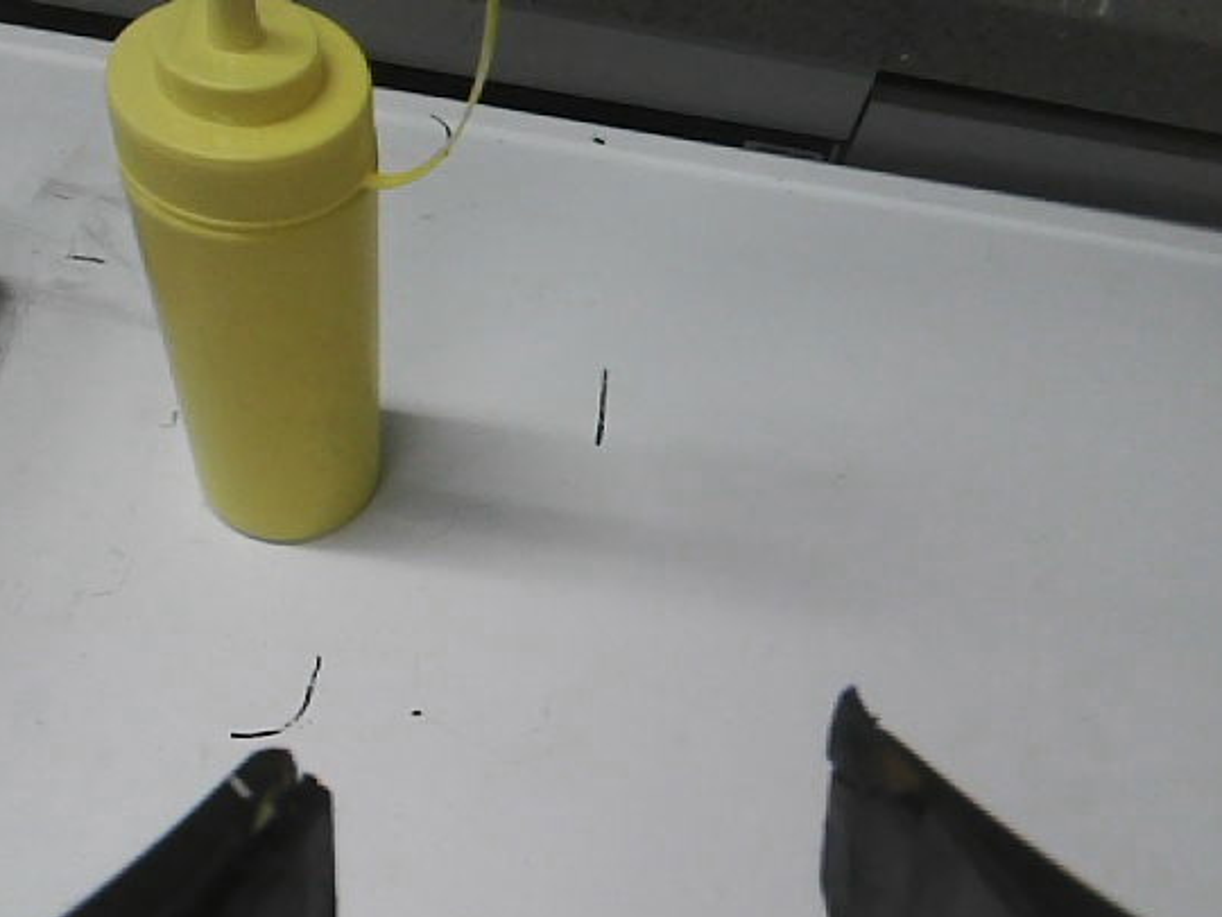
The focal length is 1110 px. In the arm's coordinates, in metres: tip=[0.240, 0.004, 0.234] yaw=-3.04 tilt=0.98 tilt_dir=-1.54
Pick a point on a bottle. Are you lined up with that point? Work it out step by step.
Bottle: at (265, 281)
Spot straight below the gripper: below the image
Gap right in the image ≈ -0.065 m
Gap up in the image ≈ 0.167 m
Image right, in the arm's axes = (cos(yaw), sin(yaw)) = (cos(-3.04), sin(-3.04)) = (-0.995, -0.101)
Image up, in the arm's axes = (-sin(yaw), cos(yaw)) = (0.101, -0.995)
Move = gap right × image right + gap up × image up = -0.065 × (-0.995, -0.101) + 0.167 × (0.101, -0.995) = (0.082, -0.160) m
Target = tip + move = (0.240, 0.004) + (0.082, -0.160) = (0.322, -0.156) m
Distance to move = √(0.082² + (-0.160)²) = 0.180 m
Lined up (within 0.02 m)? 0.180 ≥ 0.02, so no
